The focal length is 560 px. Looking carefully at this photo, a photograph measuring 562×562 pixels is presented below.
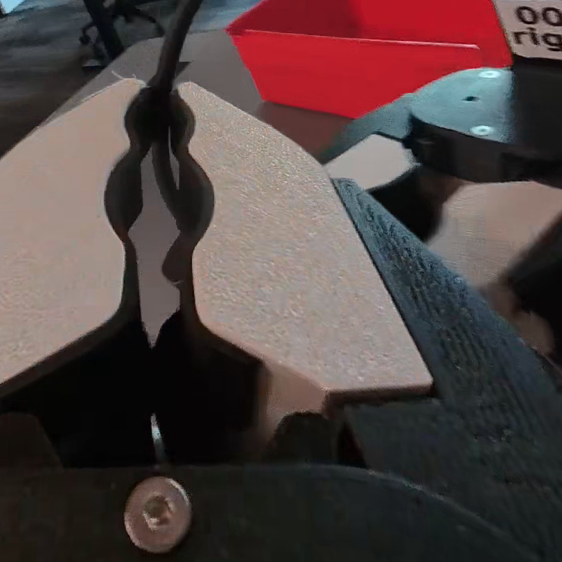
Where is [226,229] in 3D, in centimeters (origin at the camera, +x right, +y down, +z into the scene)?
(-0.9, -0.9, 8.6)

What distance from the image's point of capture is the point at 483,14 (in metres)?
0.59

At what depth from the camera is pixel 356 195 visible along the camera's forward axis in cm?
9.6

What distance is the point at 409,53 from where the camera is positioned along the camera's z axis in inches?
17.76

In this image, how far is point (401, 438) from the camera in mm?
69

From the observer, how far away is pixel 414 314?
0.264 feet

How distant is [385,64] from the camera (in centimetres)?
47.8

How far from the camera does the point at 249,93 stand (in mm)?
665

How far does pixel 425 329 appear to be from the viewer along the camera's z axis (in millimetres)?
79

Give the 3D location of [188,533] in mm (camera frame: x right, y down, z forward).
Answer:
(-9, 21, 56)

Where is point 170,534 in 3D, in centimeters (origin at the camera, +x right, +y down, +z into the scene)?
(-1.1, 2.2, 6.0)

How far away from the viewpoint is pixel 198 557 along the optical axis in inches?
2.14
